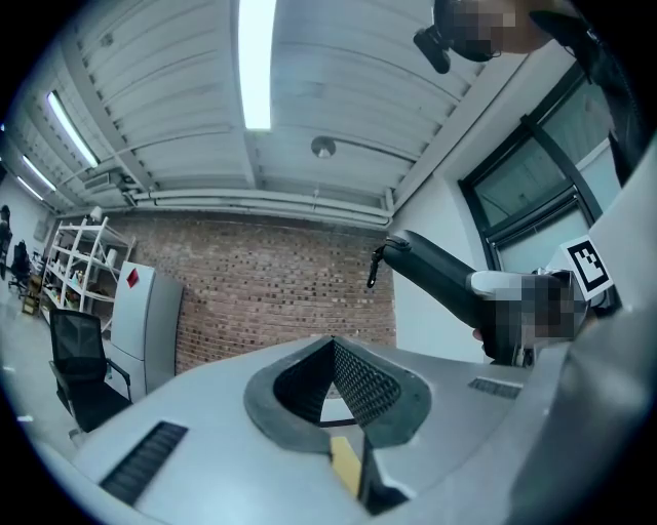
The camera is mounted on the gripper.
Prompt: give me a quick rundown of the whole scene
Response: It's a fisheye view of a workshop-like room with a white ceiling, strip lights and a wall across the back. A person on the right is holding a dark handheld device next to a black-and-white square marker, by a window. On the left there's a black chair, a pale cabinet or fridge and white shelving, with a large grey surface with a dark-rimmed opening in the foreground.

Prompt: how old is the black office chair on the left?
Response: can't tell from the photo

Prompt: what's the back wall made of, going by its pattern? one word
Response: Brick

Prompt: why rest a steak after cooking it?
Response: Resting lets the juices settle back into the meat so less runs out when you cut it.

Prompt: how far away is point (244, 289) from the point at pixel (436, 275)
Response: ~1.80 metres.

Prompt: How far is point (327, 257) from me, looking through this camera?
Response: ~1.92 metres.

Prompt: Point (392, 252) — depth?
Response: ~0.21 metres.

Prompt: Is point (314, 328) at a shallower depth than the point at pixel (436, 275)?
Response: Nope.

